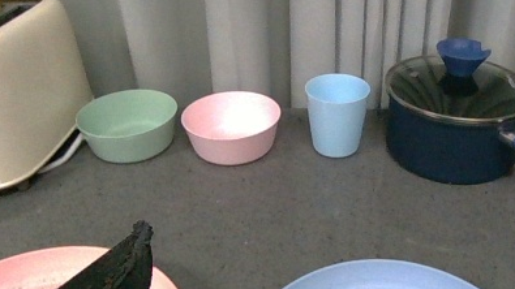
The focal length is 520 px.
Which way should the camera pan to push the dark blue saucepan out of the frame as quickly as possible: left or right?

Left.

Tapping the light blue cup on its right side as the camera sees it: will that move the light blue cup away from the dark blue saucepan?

Yes.

